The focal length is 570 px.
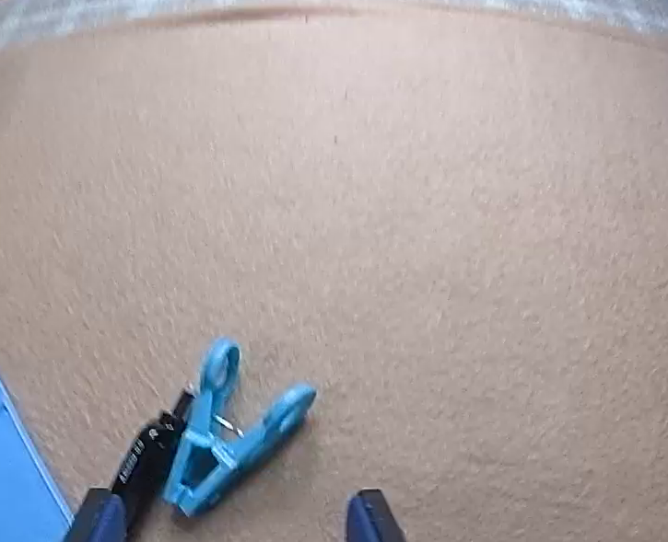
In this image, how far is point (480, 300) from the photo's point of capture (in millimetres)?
187

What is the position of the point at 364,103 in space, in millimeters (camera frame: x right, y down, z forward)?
(14, -71, 232)

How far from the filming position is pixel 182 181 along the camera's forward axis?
21.5 cm

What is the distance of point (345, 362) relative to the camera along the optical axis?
177 mm

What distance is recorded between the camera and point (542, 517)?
15.3cm

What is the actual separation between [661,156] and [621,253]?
0.06 meters

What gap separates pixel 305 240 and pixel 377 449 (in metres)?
0.08

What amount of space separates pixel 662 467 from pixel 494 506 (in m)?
0.06

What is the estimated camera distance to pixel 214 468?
5.95 inches

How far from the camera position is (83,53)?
10.30 inches

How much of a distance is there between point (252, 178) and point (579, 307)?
0.422 feet

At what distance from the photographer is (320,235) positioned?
200 mm

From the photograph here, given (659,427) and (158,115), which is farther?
(158,115)

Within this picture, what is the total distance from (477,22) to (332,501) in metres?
0.23

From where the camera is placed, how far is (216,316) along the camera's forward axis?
0.608ft

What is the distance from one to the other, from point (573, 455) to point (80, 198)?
8.11 inches

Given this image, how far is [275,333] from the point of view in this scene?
0.597ft

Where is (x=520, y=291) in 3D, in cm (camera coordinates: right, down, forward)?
(6.4, 0.6, 18.8)

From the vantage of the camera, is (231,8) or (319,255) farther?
(231,8)

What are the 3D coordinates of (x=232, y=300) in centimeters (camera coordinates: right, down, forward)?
(-3.4, 1.0, 18.8)
